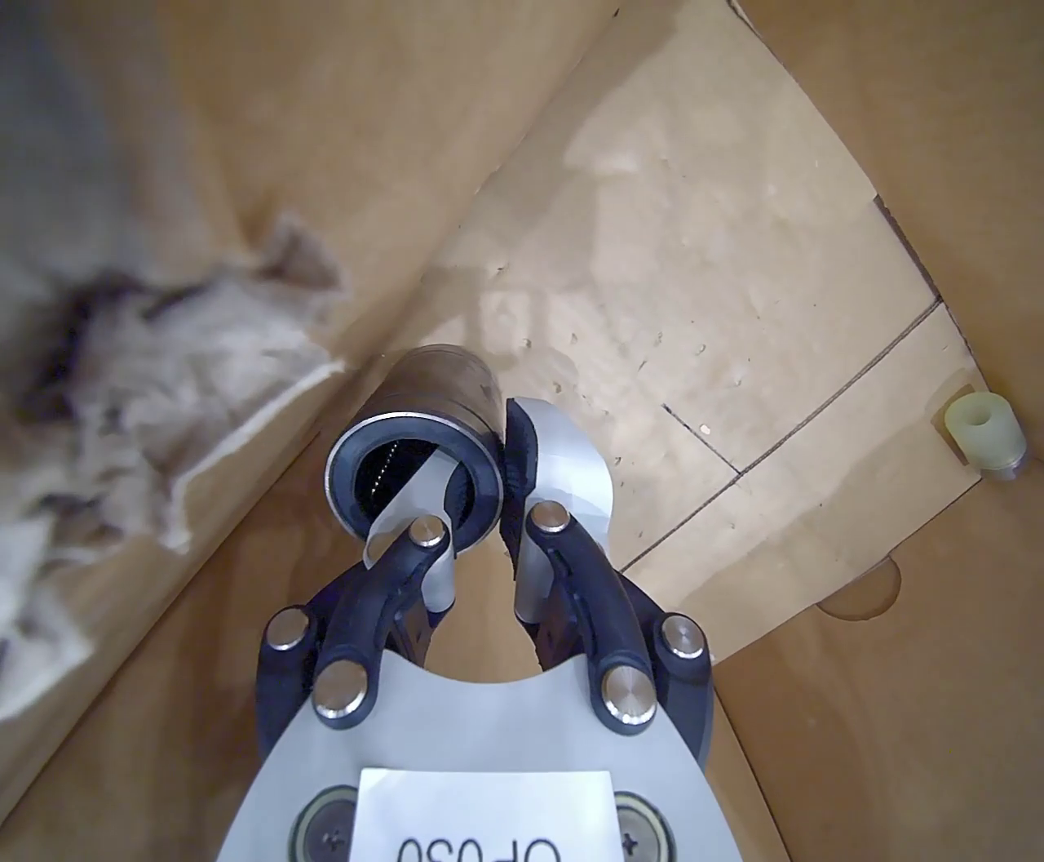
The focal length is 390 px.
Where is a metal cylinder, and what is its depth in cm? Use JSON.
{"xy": [440, 396], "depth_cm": 11.5}
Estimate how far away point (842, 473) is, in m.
0.182
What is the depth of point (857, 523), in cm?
19.6
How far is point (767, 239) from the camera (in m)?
0.137
